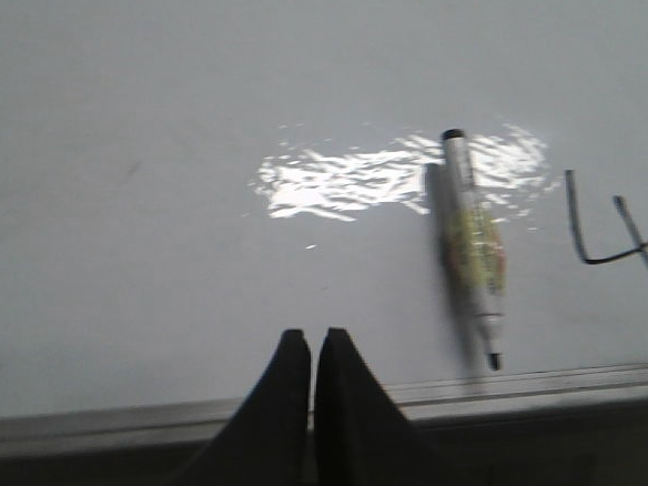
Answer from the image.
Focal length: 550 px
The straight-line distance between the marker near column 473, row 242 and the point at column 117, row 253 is 7.4 inches.
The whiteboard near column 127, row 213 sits 11.7 inches from the camera.
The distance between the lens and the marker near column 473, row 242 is 11.1 inches.
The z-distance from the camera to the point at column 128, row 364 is 10.8 inches.
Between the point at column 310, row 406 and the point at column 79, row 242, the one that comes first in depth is the point at column 310, row 406.
